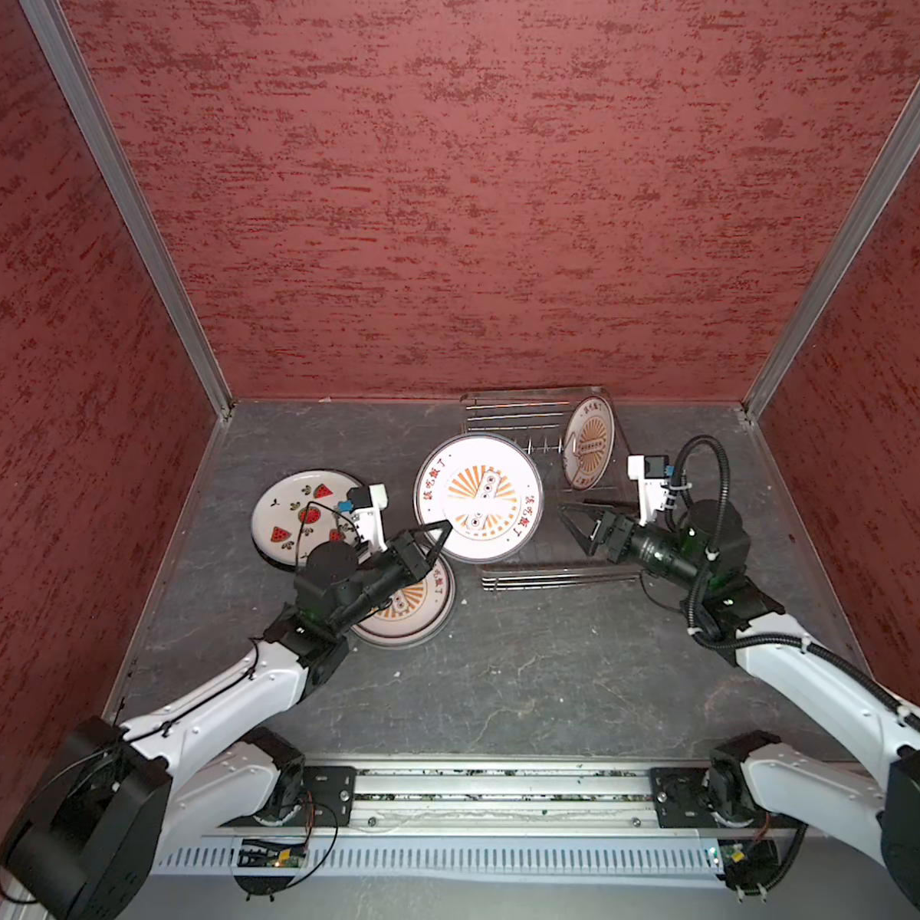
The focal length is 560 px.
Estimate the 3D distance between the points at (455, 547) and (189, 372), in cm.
74.3
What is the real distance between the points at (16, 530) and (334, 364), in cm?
64.8
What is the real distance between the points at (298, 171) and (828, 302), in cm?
97.9
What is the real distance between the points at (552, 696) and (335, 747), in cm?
32.7
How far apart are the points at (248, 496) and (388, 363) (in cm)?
39.6
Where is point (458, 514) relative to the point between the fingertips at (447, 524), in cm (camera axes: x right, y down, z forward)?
1.6, -1.4, 0.1
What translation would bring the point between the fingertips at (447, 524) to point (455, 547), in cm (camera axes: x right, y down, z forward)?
1.2, 3.1, -1.1
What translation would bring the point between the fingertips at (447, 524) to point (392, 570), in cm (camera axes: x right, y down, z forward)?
-6.7, 4.8, -7.9
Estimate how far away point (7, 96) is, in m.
0.69
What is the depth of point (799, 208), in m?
0.94
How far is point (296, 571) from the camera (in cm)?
94.4
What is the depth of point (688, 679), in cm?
86.7
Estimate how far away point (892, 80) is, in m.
0.80
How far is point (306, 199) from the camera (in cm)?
92.3
